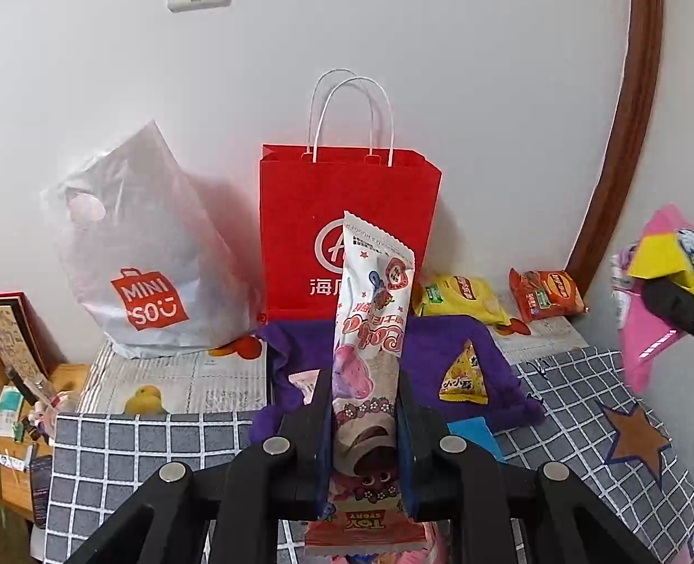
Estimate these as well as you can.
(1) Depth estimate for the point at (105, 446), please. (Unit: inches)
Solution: 11.7 inches
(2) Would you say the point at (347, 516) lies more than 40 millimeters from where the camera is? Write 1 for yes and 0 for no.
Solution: 1
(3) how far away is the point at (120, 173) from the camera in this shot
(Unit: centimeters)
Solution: 27.0 centimeters
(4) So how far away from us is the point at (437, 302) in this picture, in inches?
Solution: 21.9 inches
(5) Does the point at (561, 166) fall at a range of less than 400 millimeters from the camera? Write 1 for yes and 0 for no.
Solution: 0
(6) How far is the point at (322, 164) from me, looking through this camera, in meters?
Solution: 0.385 meters
